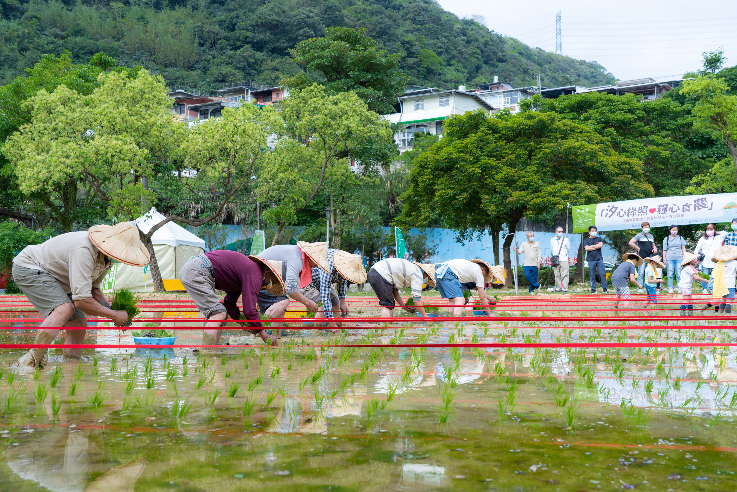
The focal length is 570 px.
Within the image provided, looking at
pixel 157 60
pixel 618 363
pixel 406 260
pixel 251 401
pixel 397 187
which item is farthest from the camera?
pixel 157 60

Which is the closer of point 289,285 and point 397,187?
point 289,285

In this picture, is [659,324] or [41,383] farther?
[659,324]

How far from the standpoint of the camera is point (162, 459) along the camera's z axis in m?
2.35

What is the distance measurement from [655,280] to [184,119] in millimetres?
15802

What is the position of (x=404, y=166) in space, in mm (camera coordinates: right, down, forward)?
(2131, -4699, 33750)

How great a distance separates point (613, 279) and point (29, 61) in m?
58.3

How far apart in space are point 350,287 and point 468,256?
10807mm

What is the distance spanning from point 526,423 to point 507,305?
7.50 meters

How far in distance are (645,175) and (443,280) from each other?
75.5 feet

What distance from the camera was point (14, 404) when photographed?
127 inches

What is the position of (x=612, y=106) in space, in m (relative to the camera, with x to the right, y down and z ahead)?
(12.91, -7.37, 30.22)

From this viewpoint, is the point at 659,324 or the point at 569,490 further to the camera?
the point at 659,324

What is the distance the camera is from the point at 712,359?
5.36 m

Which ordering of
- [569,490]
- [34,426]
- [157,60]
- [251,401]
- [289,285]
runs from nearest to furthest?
[569,490], [34,426], [251,401], [289,285], [157,60]

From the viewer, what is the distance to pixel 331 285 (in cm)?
798

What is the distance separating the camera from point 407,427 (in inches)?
113

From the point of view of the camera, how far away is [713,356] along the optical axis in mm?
5543

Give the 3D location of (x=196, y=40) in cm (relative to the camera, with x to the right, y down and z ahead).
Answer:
(-2153, -2574, 7162)

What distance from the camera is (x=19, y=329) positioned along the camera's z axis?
7.40 metres

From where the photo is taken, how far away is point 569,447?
8.38 ft

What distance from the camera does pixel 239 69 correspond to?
67.6 meters

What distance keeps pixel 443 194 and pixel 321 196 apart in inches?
525
